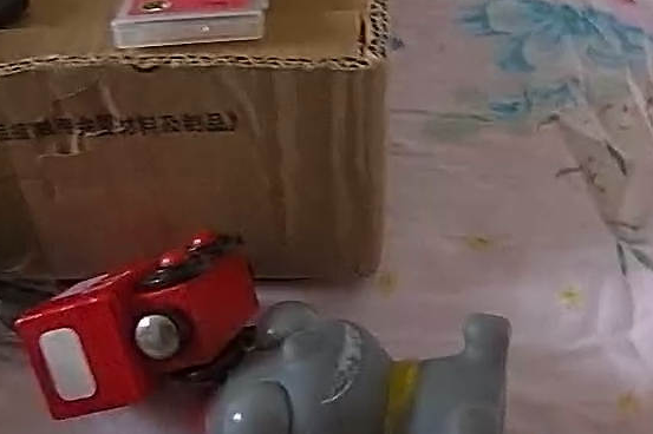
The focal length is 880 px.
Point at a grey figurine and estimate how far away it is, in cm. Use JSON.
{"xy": [322, 425], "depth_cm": 18.4}
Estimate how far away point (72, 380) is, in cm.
20.6
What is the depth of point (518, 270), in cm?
26.1
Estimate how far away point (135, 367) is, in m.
0.201
